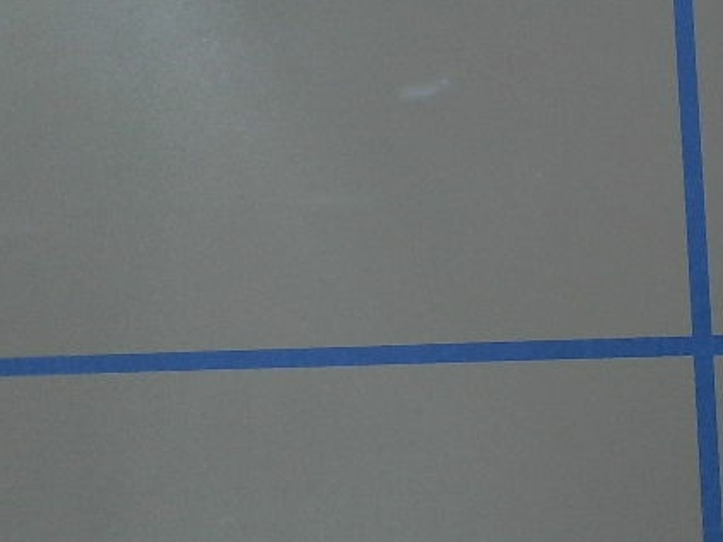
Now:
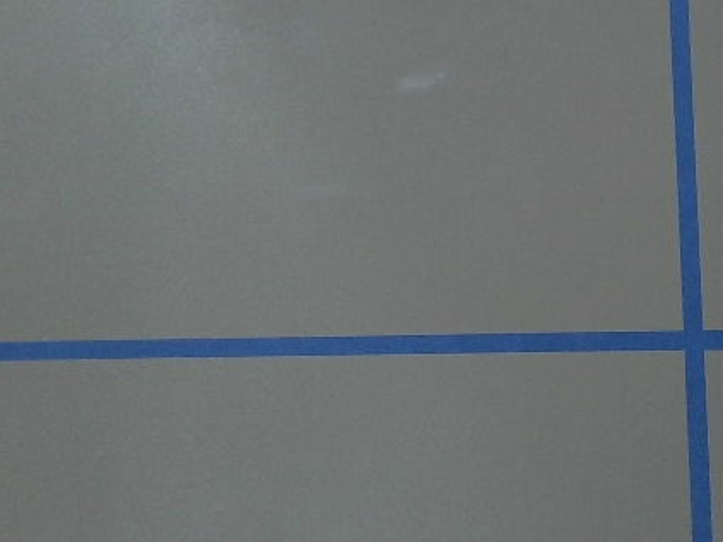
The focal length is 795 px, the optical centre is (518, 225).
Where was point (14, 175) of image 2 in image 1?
[19, 189]
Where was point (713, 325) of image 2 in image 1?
[722, 330]
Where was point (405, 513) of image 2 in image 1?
[416, 523]
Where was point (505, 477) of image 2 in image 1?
[515, 486]
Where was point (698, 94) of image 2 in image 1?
[703, 98]
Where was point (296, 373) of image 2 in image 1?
[304, 384]
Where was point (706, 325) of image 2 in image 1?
[715, 330]
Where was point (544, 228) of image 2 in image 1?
[550, 235]
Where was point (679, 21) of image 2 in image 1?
[683, 24]
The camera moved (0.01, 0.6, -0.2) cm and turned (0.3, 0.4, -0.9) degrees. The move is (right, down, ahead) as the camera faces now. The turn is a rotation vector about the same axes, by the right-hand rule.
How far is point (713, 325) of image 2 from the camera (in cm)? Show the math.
Same point in image 1: (722, 330)
Lens distortion: small
With the camera's turn undone = (722, 330) rotated by (-0.3, -0.4, 0.9) degrees = (715, 337)
Disparity in y = 337 - 325 = 12 px
Pixels from centre = 337 - 225 = 112 px
Depth = (focal length * move down - pixels from centre * move ahead) / disparity = (795 * 0.6 - 112 * (-0.2)) / 12 = (477 - (-22.4)) / 12 = 499.4 / 12 = 41.6 cm
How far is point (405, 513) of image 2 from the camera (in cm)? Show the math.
Same point in image 1: (416, 523)
Lens distortion: small
With the camera's turn undone = (416, 523) rotated by (-0.3, -0.4, 0.9) degrees = (405, 526)
Disparity in y = 526 - 513 = 13 px
Pixels from centre = 526 - 225 = 301 px
Depth = (focal length * move down - pixels from centre * move ahead) / disparity = (795 * 0.6 - 301 * (-0.2)) / 13 = (477 - (-60.2)) / 13 = 537.2 / 13 = 41.3 cm
